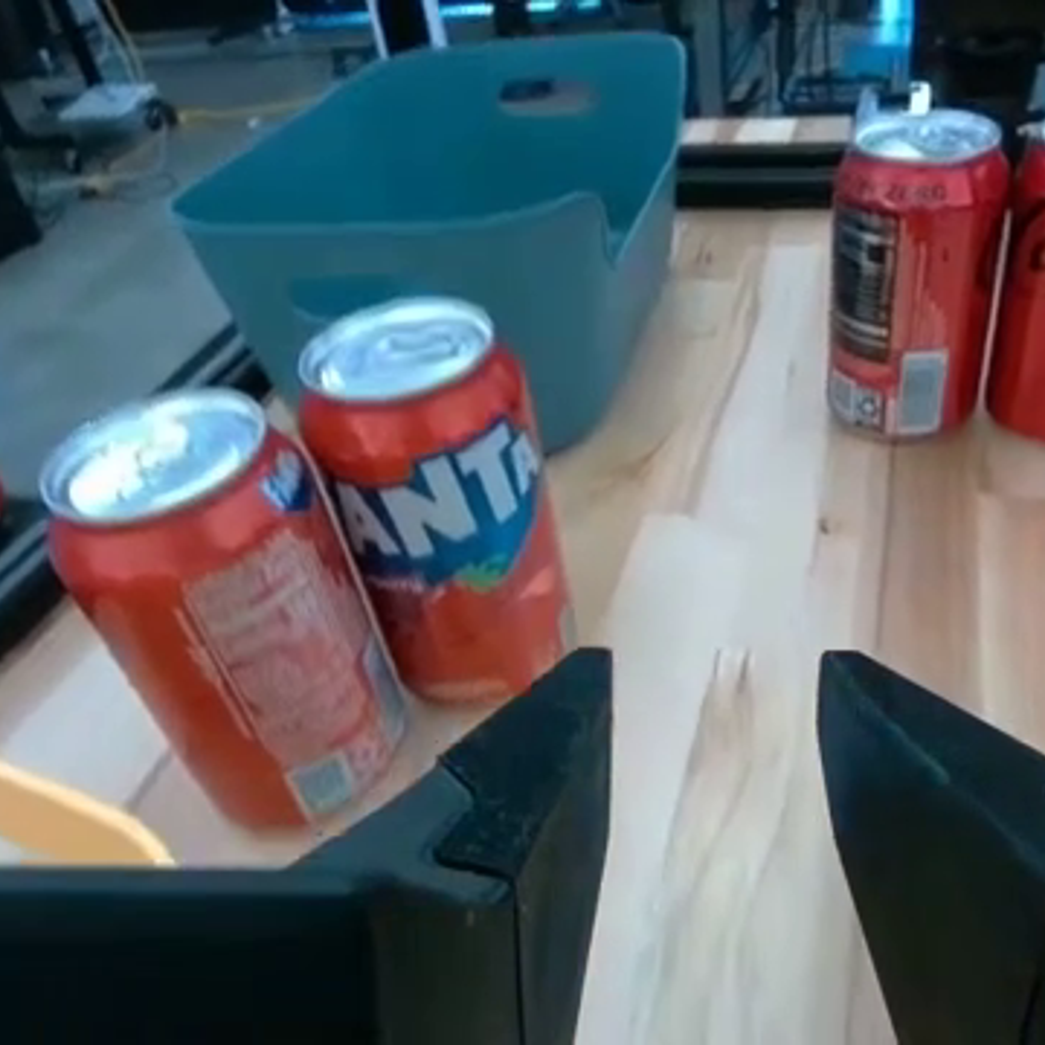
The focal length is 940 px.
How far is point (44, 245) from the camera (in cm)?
347.9
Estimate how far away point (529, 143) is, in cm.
57.7
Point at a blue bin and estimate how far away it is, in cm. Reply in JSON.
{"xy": [465, 178], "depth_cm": 58.8}
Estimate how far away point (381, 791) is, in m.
0.30
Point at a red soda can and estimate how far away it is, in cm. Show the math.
Location: (422, 439)
Edges: (350, 538), (541, 461)
Apparent span = sqrt((541 - 350)^2 + (538 - 461)^2) = 206 px
Actual span: about 5.9 cm
Depth = focal length * actual span / apparent span = 940 * 5.9 / 206 = 26.9 cm
